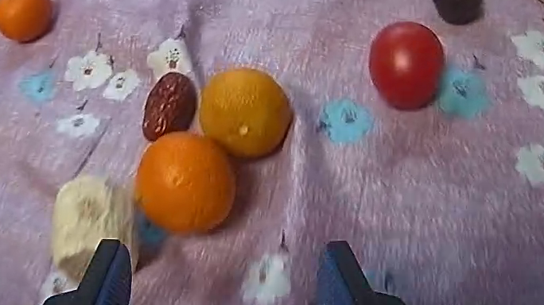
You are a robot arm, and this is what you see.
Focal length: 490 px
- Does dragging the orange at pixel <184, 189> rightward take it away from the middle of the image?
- No.
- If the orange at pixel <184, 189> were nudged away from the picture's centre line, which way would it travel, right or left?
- Left.
